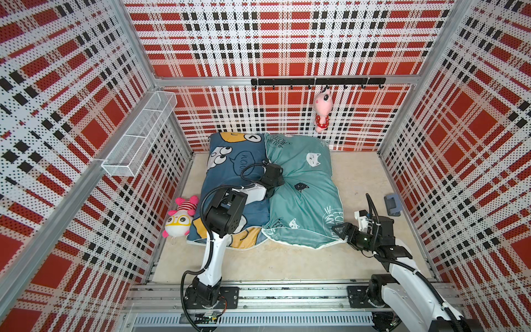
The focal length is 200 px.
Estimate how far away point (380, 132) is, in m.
1.171
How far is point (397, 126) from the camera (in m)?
1.086
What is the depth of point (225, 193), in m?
0.637
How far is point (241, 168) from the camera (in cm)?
96.7
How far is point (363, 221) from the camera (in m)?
0.791
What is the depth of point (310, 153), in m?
1.104
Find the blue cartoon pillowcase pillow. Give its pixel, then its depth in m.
(234, 158), 0.997 m
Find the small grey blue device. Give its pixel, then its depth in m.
(393, 205), 0.968 m
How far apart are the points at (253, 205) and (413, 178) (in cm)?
78.7
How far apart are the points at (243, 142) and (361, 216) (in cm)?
68.3
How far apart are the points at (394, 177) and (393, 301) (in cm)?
74.2
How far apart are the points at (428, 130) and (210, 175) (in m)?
1.004
